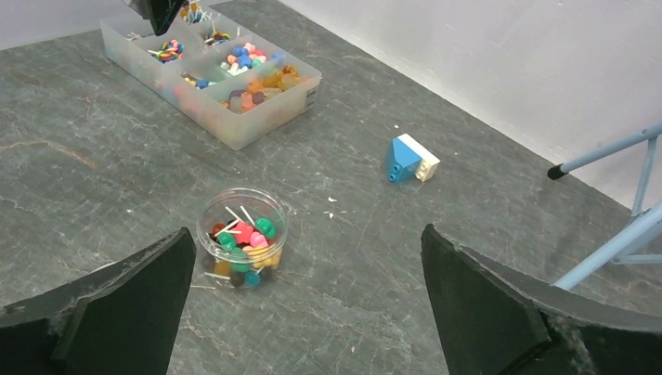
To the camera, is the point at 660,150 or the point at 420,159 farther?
the point at 660,150

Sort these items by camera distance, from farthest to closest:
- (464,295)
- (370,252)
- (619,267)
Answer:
(619,267), (370,252), (464,295)

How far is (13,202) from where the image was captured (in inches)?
15.32

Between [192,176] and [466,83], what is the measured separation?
1.650ft

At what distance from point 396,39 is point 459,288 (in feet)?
2.378

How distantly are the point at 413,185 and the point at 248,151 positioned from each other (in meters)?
0.223

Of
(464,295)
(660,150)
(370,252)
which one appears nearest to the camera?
(464,295)

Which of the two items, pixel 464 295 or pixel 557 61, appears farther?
pixel 557 61

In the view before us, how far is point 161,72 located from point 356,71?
0.340 meters

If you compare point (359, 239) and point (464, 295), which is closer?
point (464, 295)

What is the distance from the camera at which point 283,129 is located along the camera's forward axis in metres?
0.564

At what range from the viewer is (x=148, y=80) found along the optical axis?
55.1cm

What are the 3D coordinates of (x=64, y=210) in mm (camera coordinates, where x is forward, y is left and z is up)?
(396, 274, -23)

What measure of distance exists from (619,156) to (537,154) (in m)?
0.108

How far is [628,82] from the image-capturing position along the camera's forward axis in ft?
1.887

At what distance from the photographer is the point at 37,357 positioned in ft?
0.203

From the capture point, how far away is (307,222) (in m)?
0.457

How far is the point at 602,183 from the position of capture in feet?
2.066

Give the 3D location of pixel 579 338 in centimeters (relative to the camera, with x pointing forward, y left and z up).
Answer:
(6.4, -3.9, -2.4)

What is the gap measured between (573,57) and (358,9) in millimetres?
386

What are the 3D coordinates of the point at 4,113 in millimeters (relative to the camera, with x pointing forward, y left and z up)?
(470, 401, 91)

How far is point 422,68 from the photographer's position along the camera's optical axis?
2.469ft

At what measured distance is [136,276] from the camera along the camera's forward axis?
97 mm
